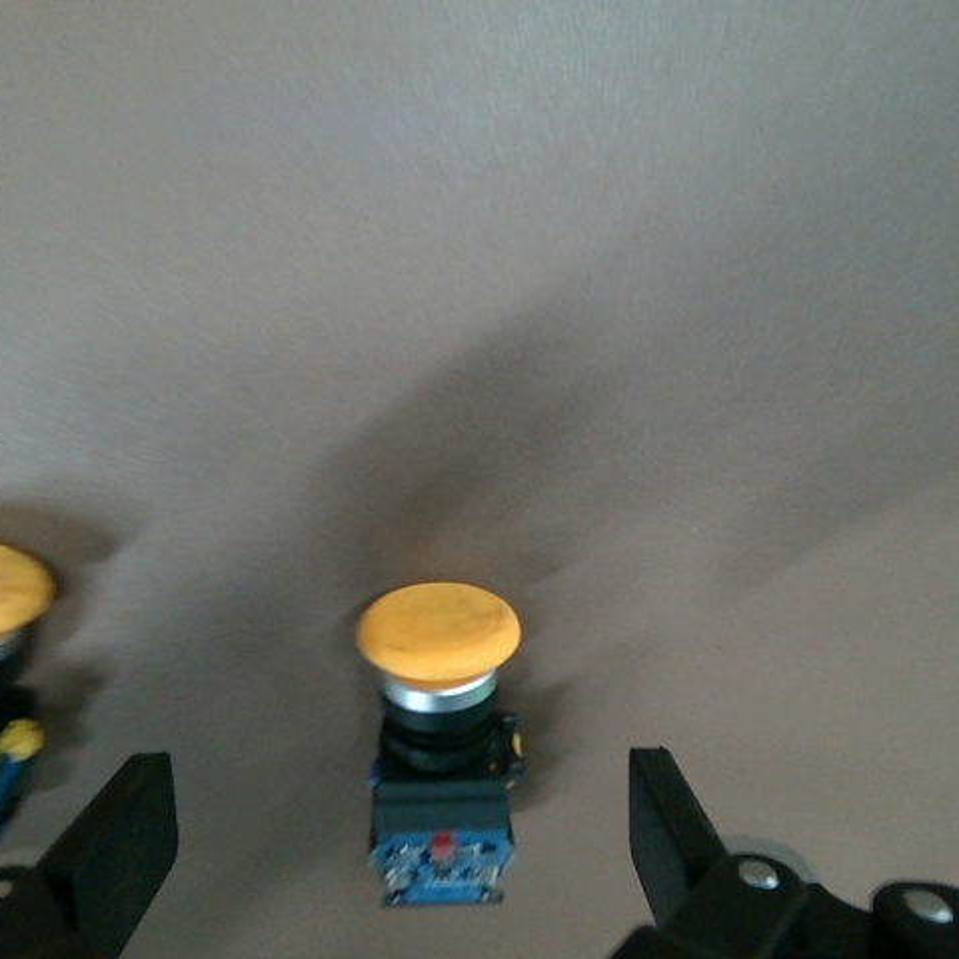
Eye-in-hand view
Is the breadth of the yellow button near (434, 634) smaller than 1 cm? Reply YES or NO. NO
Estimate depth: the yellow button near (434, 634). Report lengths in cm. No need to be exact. 18
